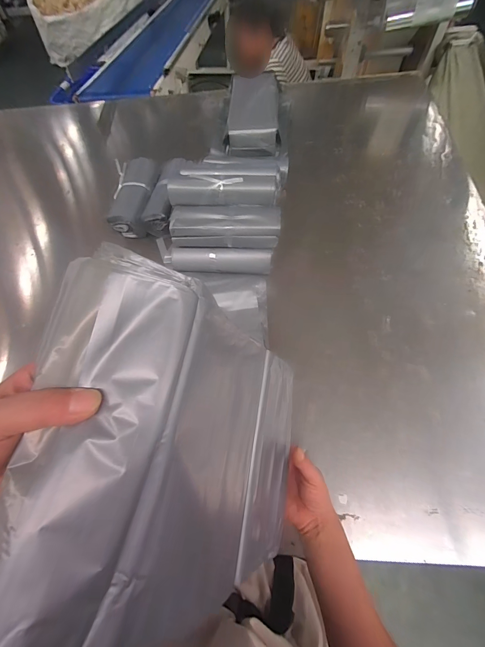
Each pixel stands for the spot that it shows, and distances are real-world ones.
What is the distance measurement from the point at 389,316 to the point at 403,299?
51 mm

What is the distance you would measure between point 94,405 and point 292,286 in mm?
550

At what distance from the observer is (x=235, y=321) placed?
0.618 m

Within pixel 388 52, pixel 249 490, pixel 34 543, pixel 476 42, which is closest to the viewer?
pixel 34 543

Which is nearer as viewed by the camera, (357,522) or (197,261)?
(357,522)

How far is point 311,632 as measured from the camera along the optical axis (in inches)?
14.80

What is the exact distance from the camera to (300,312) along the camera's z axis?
0.636 meters

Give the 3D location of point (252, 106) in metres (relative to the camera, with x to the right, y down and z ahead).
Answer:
(0.027, -0.604, 0.802)

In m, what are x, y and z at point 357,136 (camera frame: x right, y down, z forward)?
(0.469, -0.764, 1.177)

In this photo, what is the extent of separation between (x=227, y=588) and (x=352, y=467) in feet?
1.025

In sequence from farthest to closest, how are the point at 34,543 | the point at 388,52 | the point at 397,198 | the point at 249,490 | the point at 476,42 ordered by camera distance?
1. the point at 388,52
2. the point at 476,42
3. the point at 397,198
4. the point at 249,490
5. the point at 34,543

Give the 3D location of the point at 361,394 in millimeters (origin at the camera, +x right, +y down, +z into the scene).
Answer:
(223, 133, 539)

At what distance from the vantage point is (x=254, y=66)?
4.836 ft

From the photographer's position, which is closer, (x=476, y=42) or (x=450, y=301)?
(x=450, y=301)

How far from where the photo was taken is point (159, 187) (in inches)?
30.60

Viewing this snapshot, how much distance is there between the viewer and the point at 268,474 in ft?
1.091

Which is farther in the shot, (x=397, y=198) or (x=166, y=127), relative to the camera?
(x=166, y=127)

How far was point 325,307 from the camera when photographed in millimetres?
636

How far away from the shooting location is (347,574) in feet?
1.125

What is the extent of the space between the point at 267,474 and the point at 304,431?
0.726ft

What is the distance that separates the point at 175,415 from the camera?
19.1 cm

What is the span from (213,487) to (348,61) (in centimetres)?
164.1

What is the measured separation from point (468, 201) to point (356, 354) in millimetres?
501
